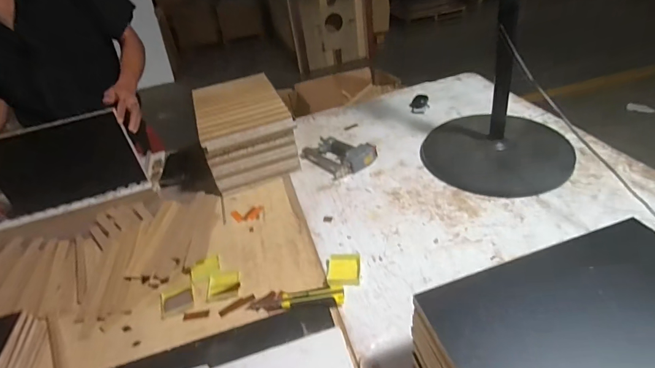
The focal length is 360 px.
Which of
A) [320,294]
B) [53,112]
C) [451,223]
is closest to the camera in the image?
[320,294]

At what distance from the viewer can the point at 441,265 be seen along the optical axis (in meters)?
0.724

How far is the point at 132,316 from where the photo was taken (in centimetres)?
72.8

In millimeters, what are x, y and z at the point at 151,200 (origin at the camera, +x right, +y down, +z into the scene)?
(-479, 46, 995)

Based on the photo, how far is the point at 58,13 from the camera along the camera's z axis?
1.069 metres

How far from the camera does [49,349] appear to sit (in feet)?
2.292

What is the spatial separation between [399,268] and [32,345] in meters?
0.705

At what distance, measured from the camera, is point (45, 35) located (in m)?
1.063

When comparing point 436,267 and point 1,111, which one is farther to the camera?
point 1,111

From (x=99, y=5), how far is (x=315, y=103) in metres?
1.302

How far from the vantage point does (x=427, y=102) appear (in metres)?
1.231

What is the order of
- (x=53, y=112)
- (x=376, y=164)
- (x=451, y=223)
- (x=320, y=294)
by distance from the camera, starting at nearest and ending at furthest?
(x=320, y=294) → (x=451, y=223) → (x=376, y=164) → (x=53, y=112)

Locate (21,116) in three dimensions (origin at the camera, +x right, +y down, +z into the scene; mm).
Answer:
(-939, -208, 1120)

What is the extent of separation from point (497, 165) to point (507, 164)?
27 millimetres

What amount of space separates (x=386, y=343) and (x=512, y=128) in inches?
27.96

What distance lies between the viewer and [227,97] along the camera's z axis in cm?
104.1

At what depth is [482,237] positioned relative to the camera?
767mm

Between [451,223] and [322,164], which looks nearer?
[451,223]

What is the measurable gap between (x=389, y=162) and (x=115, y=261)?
0.714 meters

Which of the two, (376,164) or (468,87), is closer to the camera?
(376,164)

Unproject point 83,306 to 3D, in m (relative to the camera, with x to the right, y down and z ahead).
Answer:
(-0.510, 0.256, 0.761)

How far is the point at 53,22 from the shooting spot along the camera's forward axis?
3.502ft

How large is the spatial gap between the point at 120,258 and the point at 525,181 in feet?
3.121
